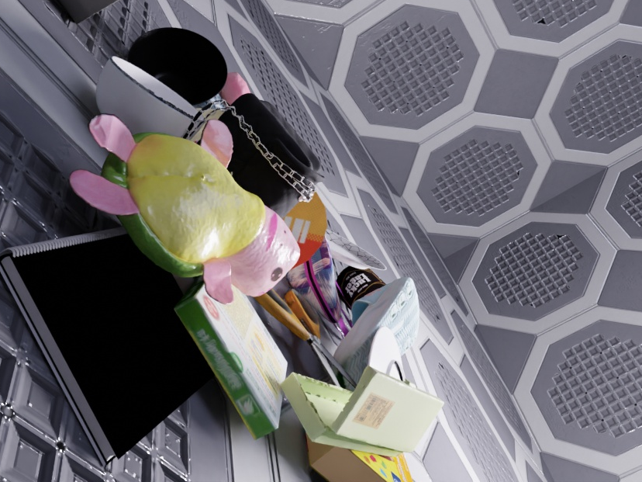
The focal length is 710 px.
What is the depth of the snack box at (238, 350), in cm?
66.5
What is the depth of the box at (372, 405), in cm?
70.7
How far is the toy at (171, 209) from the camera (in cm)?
61.3
